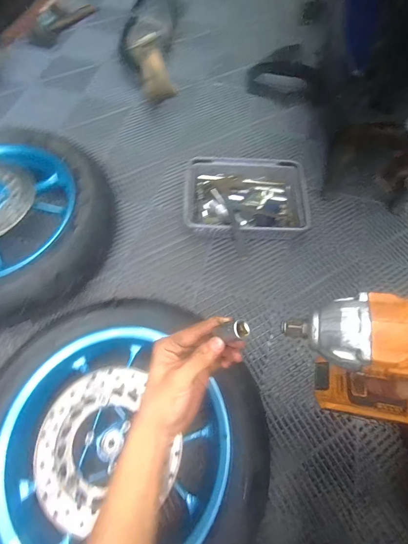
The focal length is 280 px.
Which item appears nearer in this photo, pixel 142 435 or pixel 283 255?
pixel 142 435

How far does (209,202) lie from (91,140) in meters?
0.487

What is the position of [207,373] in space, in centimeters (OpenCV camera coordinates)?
(0.4, 12.3, 34.0)

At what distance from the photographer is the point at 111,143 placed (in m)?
0.916

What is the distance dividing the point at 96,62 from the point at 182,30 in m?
0.352

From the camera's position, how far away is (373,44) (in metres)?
0.573

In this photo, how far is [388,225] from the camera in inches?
30.51

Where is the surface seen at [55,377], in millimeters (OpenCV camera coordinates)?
(-280, 199, 531)

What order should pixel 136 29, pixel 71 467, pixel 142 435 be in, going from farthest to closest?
pixel 136 29
pixel 71 467
pixel 142 435

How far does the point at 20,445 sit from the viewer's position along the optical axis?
0.473 meters

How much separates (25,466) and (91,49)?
1.343 meters

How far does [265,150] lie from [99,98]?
0.603 m

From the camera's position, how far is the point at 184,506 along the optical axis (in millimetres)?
449

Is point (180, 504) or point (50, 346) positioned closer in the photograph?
point (180, 504)

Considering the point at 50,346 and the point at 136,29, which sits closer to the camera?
the point at 50,346

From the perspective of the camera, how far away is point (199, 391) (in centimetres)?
33.1

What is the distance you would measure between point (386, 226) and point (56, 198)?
0.881 m

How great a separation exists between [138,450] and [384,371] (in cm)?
24.1

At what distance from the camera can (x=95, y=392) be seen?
47.2 cm

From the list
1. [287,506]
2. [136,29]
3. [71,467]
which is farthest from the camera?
[136,29]

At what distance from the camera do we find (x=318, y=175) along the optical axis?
860 millimetres

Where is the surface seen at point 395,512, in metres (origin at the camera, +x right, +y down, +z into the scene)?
(0.350, 0.440, 0.515)

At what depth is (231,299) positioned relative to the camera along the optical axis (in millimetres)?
685
